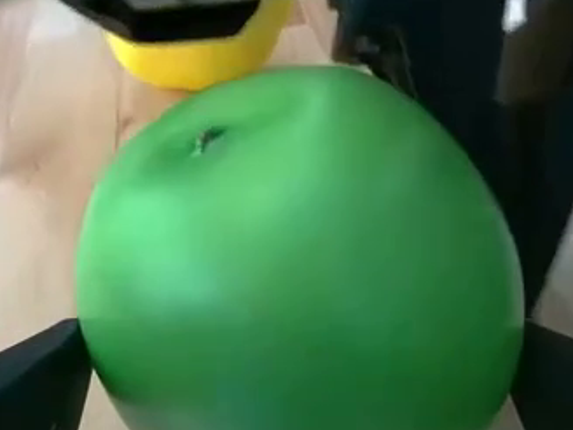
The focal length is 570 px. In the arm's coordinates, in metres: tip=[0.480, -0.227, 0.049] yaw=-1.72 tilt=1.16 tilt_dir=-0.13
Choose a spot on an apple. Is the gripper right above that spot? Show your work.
Apple: pixel (297, 277)
Spot straight below the gripper: (301, 346)
Error right in the picture ≈ -0.001 m
Error up in the picture ≈ -0.014 m, after correcting for the viewing angle (in raw pixels, the point is above the landing spot)
Picture right, in the arm's axes = (cos(yaw), sin(yaw)) = (cos(-1.72), sin(-1.72)) = (-0.149, -0.989)
Picture up, in the arm's axes = (-sin(yaw), cos(yaw)) = (0.989, -0.149)
Move = error right * picture right + error up * picture up = -0.001 * (-0.149, -0.989) + (-0.014) * (0.989, -0.149) = (-0.014, 0.003) m
New position = tip + move = (0.480, -0.227) + (-0.014, 0.003) = (0.466, -0.224) m
Length of the move = sqrt((-0.014)^2 + 0.003^2) = 0.014 m
Lined up (within 0.02 m)? 0.014 < 0.02, so yes
